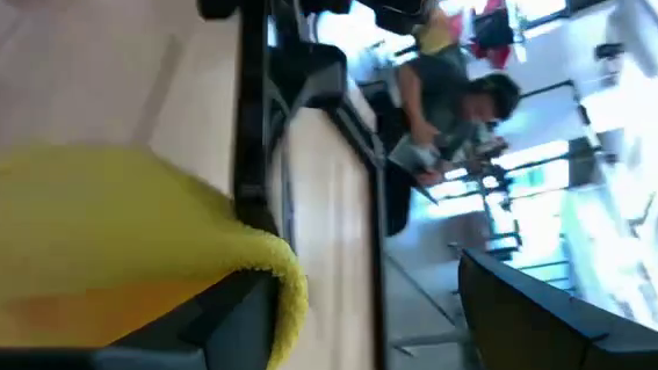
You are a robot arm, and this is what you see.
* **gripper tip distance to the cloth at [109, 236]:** 7.3 cm.
